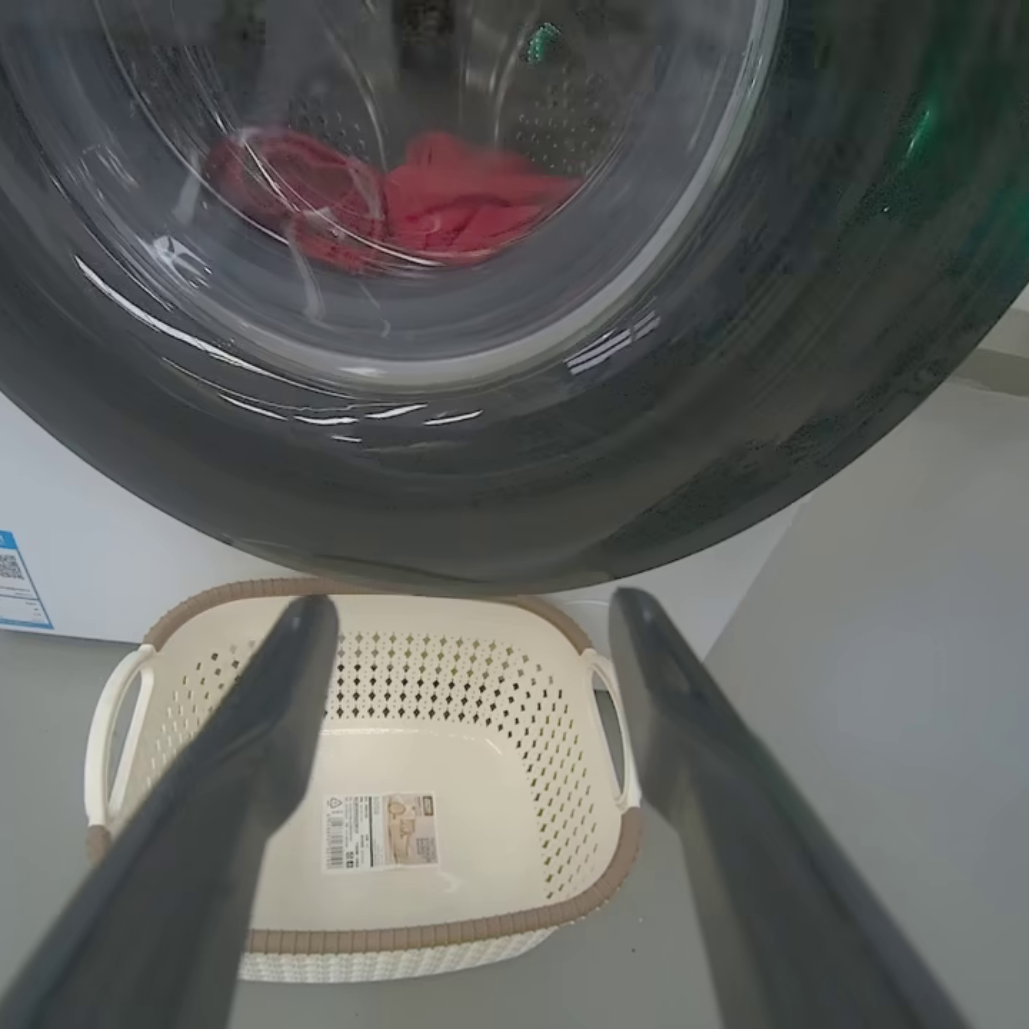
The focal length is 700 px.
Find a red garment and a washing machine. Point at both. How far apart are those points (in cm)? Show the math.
Red garment: pixel (455, 205), depth ≈ 40.3 cm
Washing machine: pixel (405, 295), depth ≈ 39.6 cm
Offset in the image plane ≈ 6.2 cm
Depth offset = 40.3 − 39.6 = 0.7 cm
Distance = √(offset in the image plane² + depth offset²) = √(6.2² + 0.7²) = 6.2 cm
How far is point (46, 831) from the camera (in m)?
0.477
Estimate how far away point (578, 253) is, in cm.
35.7
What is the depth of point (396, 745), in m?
0.563
